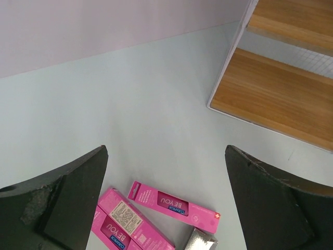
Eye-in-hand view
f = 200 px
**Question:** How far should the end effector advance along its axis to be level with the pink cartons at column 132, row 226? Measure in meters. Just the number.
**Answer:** 0.011

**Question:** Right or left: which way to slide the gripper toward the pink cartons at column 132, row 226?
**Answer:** left

